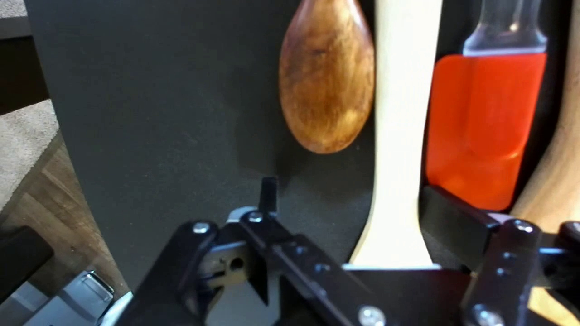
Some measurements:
Tell me how far into the scene the red spatula at (x=487, y=122) sits, measured from the camera.
a. 0.136 meters b. 0.064 meters c. 0.291 meters d. 0.621 meters
a. 0.136 meters
Out of the brown spoon at (x=326, y=82) and the surface at (x=96, y=304), which one is the farther away?
a. the surface at (x=96, y=304) b. the brown spoon at (x=326, y=82)
a. the surface at (x=96, y=304)
Estimate depth: the pale wooden fork at (x=403, y=135).
a. 0.140 meters b. 0.257 meters
a. 0.140 meters
